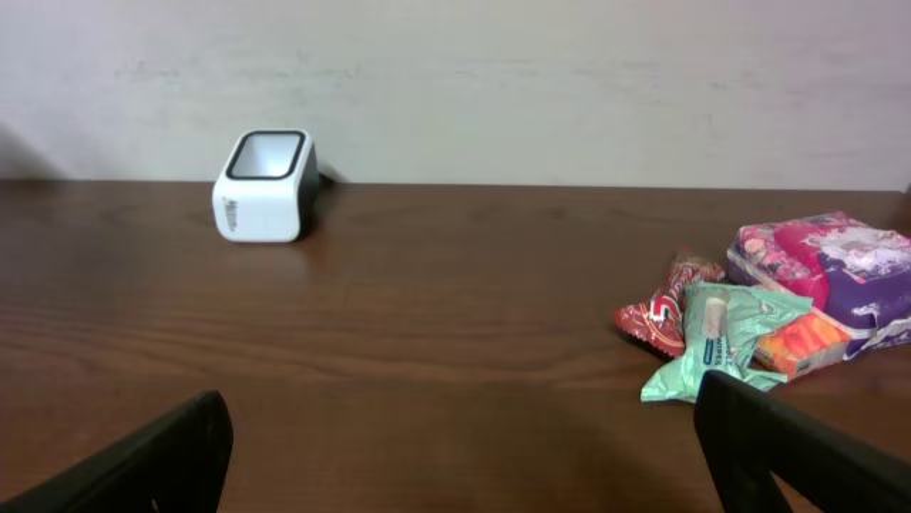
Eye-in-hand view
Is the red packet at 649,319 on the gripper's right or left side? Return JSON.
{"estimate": "right"}
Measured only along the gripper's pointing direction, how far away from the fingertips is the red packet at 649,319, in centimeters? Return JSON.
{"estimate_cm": 20.4}
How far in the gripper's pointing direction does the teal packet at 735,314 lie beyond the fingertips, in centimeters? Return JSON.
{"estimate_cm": 20.1}
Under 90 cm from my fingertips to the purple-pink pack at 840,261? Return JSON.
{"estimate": true}
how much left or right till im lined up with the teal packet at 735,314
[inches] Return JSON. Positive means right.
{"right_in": 7.7}
